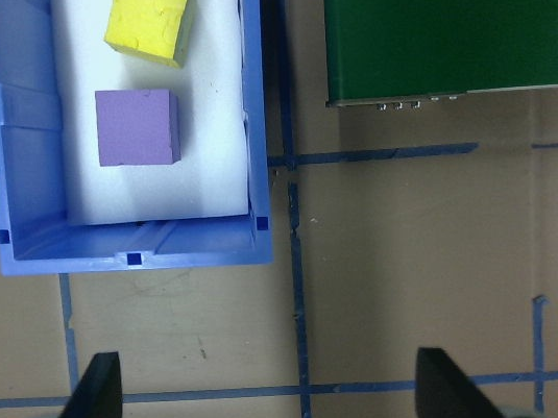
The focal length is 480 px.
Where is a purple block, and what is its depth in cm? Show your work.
Pixel: (137, 120)
Edges: (136, 89), (138, 163)
Size in pixels = sqrt((138 - 136)**2 + (163 - 89)**2) = 74 px
True size ~ 6.0 cm
Depth = focal length * true size / size in pixels = 480 * 6.0 / 74 = 38.9 cm
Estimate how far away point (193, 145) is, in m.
0.452
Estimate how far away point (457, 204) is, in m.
0.476
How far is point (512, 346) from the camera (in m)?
0.489
